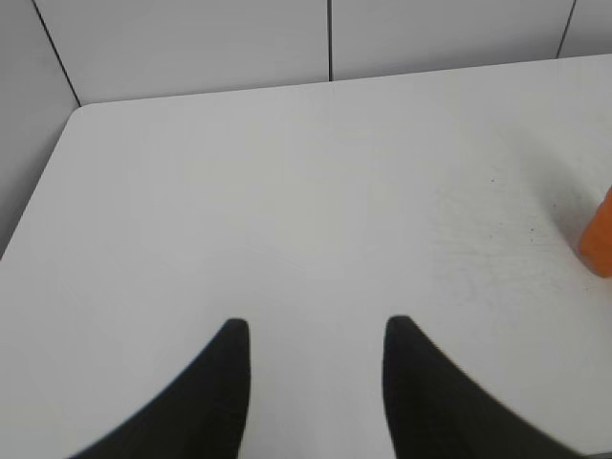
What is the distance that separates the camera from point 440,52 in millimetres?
738

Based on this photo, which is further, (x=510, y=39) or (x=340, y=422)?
(x=510, y=39)

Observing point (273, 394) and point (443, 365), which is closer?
point (443, 365)

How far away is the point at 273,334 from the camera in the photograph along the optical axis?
1.352ft

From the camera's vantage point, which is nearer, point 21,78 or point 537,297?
point 537,297

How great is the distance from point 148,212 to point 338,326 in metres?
0.261

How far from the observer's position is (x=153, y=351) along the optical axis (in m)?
0.407

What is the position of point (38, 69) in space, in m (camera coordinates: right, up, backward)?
(-0.359, 0.194, -0.638)

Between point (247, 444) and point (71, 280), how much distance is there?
0.247 meters

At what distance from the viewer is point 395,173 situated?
1.843 ft

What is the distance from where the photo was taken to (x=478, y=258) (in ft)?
1.511

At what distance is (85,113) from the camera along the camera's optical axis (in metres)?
0.702

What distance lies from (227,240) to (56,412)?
0.211 meters

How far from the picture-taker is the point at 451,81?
70.9 centimetres

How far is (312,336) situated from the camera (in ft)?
1.340

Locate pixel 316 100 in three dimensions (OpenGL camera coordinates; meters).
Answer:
(0.016, 0.166, -0.692)

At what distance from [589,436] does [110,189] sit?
0.530 metres

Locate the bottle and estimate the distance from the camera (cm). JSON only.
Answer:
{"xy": [597, 240], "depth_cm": 43.6}
